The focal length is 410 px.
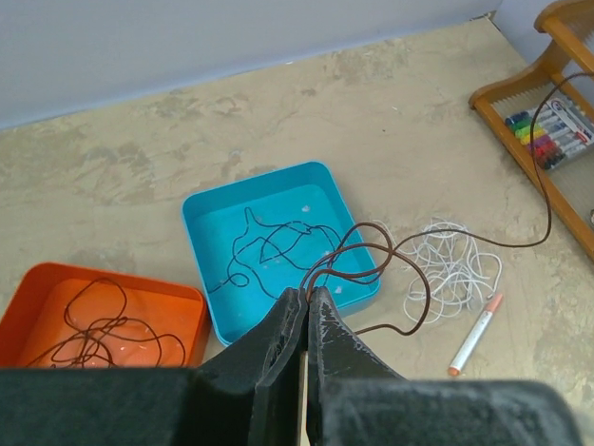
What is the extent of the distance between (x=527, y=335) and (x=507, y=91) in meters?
0.39

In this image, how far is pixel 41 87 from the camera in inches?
22.17

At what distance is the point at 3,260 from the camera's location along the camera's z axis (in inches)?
19.50

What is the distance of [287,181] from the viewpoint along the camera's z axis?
53.2 cm

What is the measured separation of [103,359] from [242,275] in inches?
6.74

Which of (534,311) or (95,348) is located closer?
(95,348)

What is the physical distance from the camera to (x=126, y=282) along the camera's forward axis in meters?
0.46

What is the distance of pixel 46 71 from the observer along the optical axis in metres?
0.55

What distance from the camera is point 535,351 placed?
47.2 cm

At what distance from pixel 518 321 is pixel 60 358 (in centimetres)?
52.8

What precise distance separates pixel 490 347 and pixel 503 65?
0.50m

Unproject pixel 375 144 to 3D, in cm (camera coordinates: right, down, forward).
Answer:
(11.8, -11.7, 60.0)

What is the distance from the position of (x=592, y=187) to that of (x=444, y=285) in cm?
29.3

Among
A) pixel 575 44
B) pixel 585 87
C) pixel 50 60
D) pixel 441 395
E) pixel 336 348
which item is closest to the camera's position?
pixel 441 395

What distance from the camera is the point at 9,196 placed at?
53.3 cm

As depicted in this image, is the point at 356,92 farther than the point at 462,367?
Yes

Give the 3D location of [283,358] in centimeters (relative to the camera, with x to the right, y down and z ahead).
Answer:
(-0.2, 2.7, 8.1)

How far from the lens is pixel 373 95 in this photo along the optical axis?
0.64m

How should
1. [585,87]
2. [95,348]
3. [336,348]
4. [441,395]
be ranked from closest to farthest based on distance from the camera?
[441,395]
[336,348]
[95,348]
[585,87]

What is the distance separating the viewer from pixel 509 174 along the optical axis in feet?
1.93

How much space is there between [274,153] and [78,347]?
0.33 meters

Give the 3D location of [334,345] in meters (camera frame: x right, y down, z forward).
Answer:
(0.008, 0.027, 0.088)

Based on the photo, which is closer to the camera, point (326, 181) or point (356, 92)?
point (326, 181)
